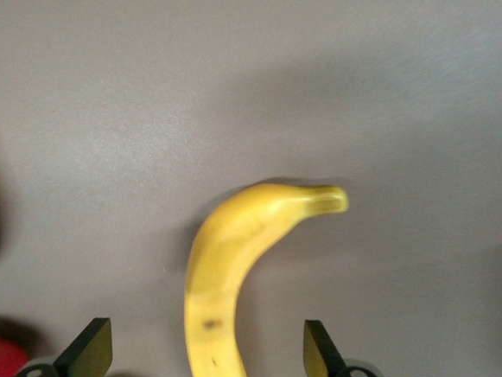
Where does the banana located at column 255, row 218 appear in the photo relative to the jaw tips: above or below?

Above

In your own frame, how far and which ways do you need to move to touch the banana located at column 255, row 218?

Right: 1.0 inches; up: 2.2 inches; forward: 1.2 inches

